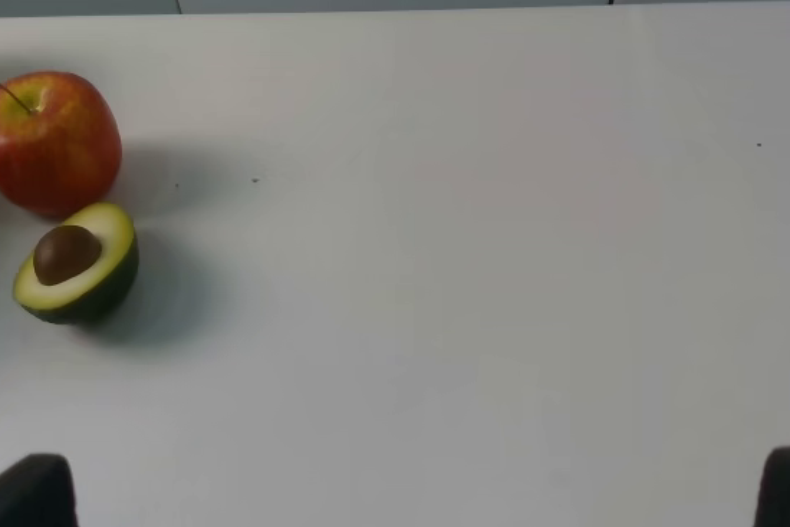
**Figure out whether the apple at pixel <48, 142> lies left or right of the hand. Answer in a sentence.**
To line up with the apple at pixel <48, 142>, the gripper must shift left.

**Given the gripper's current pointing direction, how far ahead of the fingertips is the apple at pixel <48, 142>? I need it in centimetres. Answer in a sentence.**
Counting only the direction the gripper points, the apple at pixel <48, 142> is ahead of the jaw tips by 37.9 cm.

